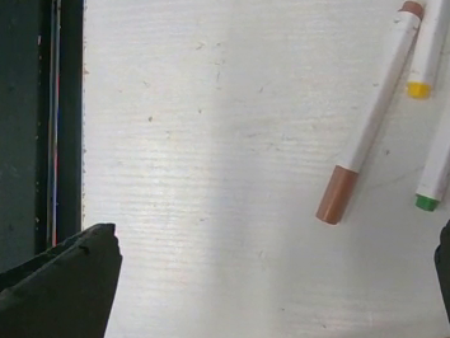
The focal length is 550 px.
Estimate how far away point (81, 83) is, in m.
0.316
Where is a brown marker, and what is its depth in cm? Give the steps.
Pixel: (409, 14)
Opposite edges: (326, 222), (415, 3)
Apparent size = √((415 - 326)² + (222 - 3)²) = 236 px
Actual size ≈ 12.3 cm
Depth = focal length · actual size / apparent size = 550 · 12.3 / 236 = 28.7 cm
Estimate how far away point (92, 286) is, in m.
0.128
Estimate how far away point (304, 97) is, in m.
0.299
